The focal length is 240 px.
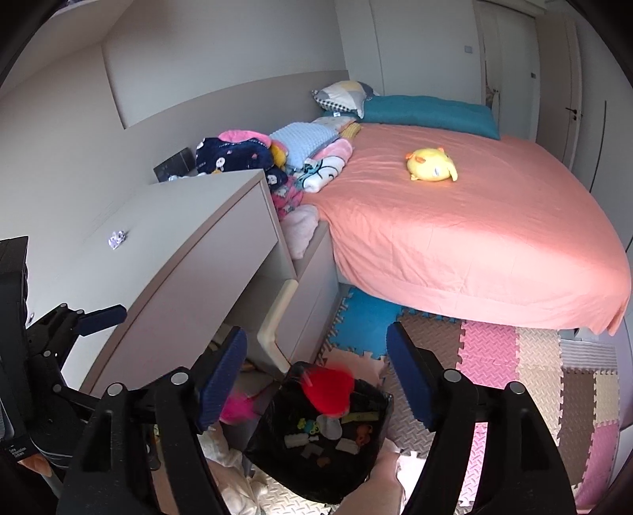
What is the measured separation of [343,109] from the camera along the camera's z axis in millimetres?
1537

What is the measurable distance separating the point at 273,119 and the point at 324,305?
104.4 cm

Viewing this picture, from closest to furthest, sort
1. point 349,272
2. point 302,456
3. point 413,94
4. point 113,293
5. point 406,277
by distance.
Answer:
point 113,293 → point 302,456 → point 406,277 → point 349,272 → point 413,94

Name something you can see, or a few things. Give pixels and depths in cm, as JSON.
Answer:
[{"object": "salmon sheet", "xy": [474, 237], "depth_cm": 64.6}, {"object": "crumpled shiny wrapper", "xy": [117, 239], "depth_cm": 36.6}, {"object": "yellow plush toy", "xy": [431, 163], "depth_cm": 80.6}, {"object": "black bag", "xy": [273, 420], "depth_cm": 61.5}, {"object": "grey desk", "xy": [190, 222], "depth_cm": 35.0}]

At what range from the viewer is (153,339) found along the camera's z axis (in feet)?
0.901

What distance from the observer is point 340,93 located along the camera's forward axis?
4.913 feet

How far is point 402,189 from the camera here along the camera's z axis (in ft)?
2.731

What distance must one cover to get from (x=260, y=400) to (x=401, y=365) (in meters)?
0.877

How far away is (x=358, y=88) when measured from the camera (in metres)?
1.566

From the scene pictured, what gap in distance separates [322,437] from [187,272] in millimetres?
688

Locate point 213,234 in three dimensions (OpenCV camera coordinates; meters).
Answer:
(-0.166, -0.052, 0.365)

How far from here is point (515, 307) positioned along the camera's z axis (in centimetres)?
69.8

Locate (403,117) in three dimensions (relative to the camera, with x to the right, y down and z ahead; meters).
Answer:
(0.643, -1.096, 1.462)

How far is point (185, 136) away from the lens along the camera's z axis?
717 millimetres

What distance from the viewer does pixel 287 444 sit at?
0.657 m

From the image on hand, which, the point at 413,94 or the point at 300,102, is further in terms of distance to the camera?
the point at 413,94

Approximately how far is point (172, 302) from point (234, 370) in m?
0.268

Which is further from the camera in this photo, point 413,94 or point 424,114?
point 413,94
